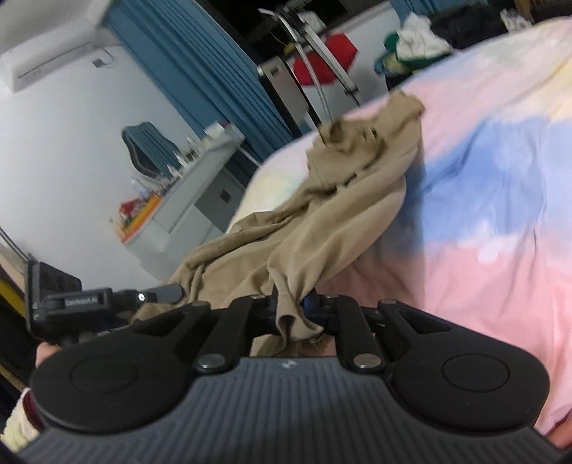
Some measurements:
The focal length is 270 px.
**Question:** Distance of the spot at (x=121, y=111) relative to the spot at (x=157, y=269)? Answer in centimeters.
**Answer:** Around 121.0cm, point to point.

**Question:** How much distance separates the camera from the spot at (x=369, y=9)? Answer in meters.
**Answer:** Approximately 1.238m.

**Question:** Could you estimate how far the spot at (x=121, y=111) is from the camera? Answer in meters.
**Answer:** Its depth is about 1.540m.

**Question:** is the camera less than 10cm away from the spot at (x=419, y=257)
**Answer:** No.

